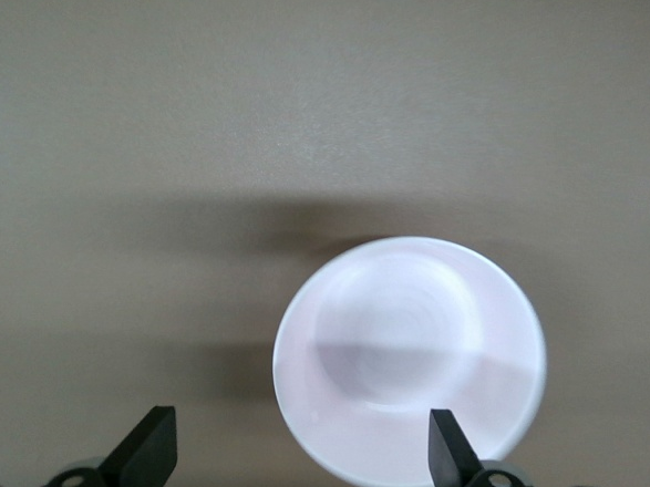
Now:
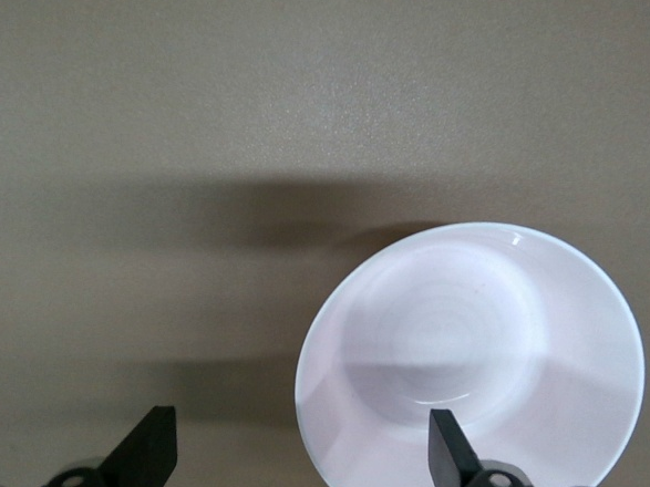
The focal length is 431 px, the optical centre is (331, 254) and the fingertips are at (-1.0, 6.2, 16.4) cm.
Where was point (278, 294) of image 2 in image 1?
[265, 290]
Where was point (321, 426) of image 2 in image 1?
[297, 401]
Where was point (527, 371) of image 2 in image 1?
[464, 359]
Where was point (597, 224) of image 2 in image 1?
[522, 242]
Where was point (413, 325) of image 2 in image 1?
[374, 319]
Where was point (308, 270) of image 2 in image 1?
[290, 271]
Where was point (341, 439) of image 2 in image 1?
[313, 412]
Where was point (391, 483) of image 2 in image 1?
[349, 445]
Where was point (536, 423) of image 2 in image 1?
[469, 399]
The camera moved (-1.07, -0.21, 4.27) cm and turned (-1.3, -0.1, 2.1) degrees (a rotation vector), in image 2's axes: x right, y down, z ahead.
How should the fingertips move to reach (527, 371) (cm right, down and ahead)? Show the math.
Same point in image 1: (464, 359)
Lens distortion: small
Corrected for the turn = (464, 359) rotated by (1.3, 0.1, -2.1) degrees = (468, 344)
Disparity in x = 468 - 527 = -59 px
Pixels from centre = 468 - 331 = 137 px
Depth = (focal length * move right - pixels from centre * move ahead) / disparity = (431 * (-1.07) - 137 * 4.27) / (-59) = (-461.17 - 584.99) / (-59) = -1046.16 / (-59) = 17.7 cm
Right of the camera = (x - centre x) * depth / focal length = (527 - 331) * 17.7 / 431 = 8.0 cm
Down from the camera = (y - centre y) * depth / focal length = (371 - 254) * 17.7 / 431 = 4.8 cm
From the fingertips = (right, down, depth) - fingertips = (8.0, 4.8, 17.7) - (-1.0, 6.2, 16.4) = (9.0, -1.4, 1.3) cm
Between the fingers? no
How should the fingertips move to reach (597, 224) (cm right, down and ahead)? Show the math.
Same point in image 1: (522, 242)
Lens distortion: small
Corrected for the turn = (522, 242) rotated by (1.3, 0.1, -2.1) degrees = (522, 225)
Disparity in x = 522 - 597 = -75 px
Pixels from centre = 522 - 331 = 191 px
Depth = (focal length * move right - pixels from centre * move ahead) / disparity = (431 * (-1.07) - 191 * 4.27) / (-75) = (-461.17 - 815.57) / (-75) = -1276.74 / (-75) = 17.0 cm
Right of the camera = (x - centre x) * depth / focal length = (597 - 331) * 17.0 / 431 = 10.5 cm
Down from the camera = (y - centre y) * depth / focal length = (224 - 254) * 17.0 / 431 = -1.2 cm
From the fingertips = (right, down, depth) - fingertips = (10.5, -1.2, 17.0) - (-1.0, 6.2, 16.4) = (11.5, -7.4, 0.6) cm
Between the fingers? no
